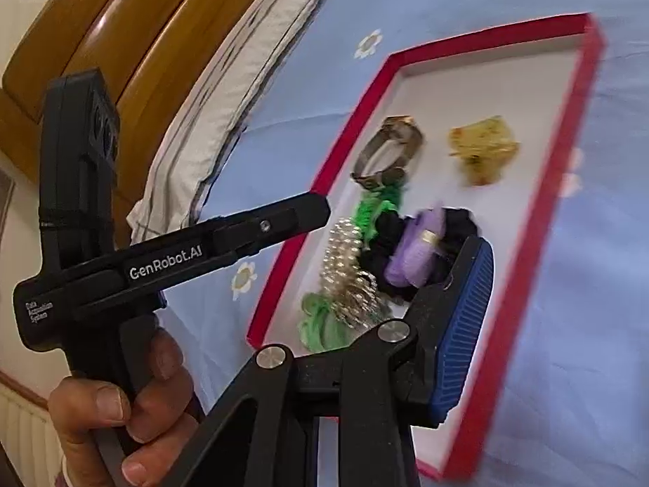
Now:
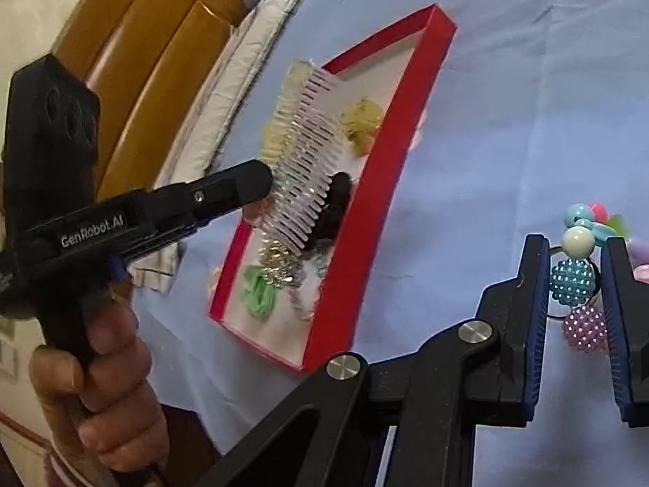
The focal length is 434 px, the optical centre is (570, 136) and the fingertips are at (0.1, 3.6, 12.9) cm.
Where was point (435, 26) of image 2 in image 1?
[591, 42]
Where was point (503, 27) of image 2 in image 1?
out of view
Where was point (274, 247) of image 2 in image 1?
[354, 284]
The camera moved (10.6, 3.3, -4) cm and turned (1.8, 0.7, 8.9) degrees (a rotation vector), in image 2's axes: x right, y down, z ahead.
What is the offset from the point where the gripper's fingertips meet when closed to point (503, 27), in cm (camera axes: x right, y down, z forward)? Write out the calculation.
In image 1: out of view, so can't triangulate
Depth by eye: about 30.0 cm
Right of the camera: about -4.8 cm
Down from the camera: about -7.8 cm
From the fingertips = (right, down, depth) - fingertips = (-4.8, -7.8, 30.0) - (0.1, 3.6, 12.9) = (-4.9, -11.4, 17.1) cm
Between the fingers? no
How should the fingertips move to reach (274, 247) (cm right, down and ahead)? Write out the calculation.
In image 1: (354, 284)
Lens distortion: too large to triangulate
Depth by eye: about 26.4 cm
Right of the camera: about -22.4 cm
Down from the camera: about 8.3 cm
From the fingertips = (right, down, depth) - fingertips = (-22.4, 8.3, 26.4) - (0.1, 3.6, 12.9) = (-22.5, 4.7, 13.5) cm
Between the fingers? no
